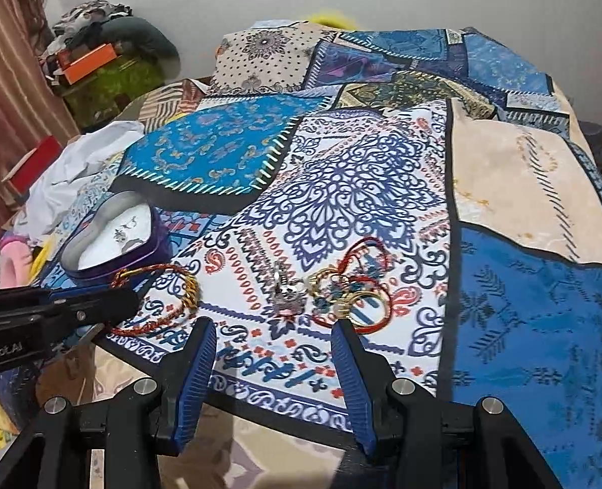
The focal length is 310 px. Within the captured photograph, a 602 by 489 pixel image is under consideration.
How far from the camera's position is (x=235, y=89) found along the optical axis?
0.57 m

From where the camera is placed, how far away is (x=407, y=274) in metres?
0.15

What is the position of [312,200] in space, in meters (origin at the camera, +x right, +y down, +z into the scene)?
(0.007, -0.026, 0.189)

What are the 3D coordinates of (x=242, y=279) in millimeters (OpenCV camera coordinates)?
(-32, 19, 167)

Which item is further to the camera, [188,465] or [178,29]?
[178,29]

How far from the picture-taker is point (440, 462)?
50 mm

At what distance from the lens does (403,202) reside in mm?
187

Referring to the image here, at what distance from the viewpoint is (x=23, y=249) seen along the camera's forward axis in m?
0.52

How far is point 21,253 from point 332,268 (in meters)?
0.75

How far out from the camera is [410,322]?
0.13 meters

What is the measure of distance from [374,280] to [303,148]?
19.3 cm

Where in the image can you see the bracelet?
(174, 281)

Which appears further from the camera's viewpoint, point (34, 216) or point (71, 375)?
point (34, 216)

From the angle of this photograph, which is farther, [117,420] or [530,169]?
[530,169]

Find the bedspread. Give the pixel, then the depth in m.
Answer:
(531, 321), 0.121 m

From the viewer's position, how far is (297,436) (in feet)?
0.30

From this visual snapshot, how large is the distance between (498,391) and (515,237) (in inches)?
4.34

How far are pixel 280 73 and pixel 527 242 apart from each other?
541 millimetres

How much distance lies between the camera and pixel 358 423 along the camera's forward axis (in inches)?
2.93
